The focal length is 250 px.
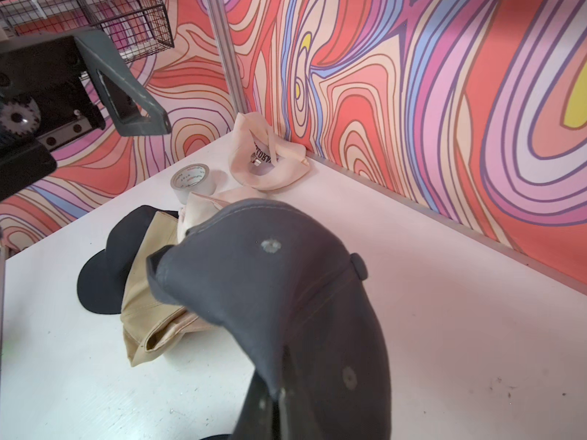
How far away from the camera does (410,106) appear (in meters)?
0.45

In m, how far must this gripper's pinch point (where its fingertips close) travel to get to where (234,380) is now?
0.29

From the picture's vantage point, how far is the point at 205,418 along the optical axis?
0.31 m

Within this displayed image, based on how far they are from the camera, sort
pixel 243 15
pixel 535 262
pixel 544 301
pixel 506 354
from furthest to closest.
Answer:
pixel 243 15 > pixel 535 262 > pixel 544 301 > pixel 506 354

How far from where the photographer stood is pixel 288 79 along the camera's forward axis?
0.63 metres

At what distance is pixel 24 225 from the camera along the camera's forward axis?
58.2cm

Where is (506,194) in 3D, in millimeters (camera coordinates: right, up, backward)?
(334, 37, -409)

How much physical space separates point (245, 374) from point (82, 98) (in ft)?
1.12

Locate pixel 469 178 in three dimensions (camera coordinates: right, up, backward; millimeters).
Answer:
(299, 67, -440)

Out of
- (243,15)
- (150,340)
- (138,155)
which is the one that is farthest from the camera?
(138,155)

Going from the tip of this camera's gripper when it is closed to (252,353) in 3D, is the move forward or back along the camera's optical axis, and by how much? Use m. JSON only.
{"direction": "back", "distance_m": 0.020}

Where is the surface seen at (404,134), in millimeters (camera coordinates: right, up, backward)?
(211, 152, -485)

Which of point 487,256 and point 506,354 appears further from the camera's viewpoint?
point 487,256

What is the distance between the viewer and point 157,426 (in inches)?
12.06

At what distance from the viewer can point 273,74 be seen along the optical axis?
664 mm

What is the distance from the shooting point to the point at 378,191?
1.804 feet

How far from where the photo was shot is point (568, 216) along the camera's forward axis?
14.47 inches

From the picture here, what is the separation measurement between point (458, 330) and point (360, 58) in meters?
0.45

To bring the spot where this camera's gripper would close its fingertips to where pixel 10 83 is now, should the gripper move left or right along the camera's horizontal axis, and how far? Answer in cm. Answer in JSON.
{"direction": "left", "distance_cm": 17.0}

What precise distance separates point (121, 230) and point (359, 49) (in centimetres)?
52.1

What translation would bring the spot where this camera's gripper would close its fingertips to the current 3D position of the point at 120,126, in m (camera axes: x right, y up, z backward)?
(-0.142, 0.124, -0.105)

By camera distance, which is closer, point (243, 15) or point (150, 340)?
point (150, 340)

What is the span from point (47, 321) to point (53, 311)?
0.060ft

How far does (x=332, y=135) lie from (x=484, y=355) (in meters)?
0.48

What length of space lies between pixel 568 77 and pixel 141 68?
0.80 m

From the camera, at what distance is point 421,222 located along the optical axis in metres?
0.48

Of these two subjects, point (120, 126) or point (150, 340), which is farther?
point (150, 340)
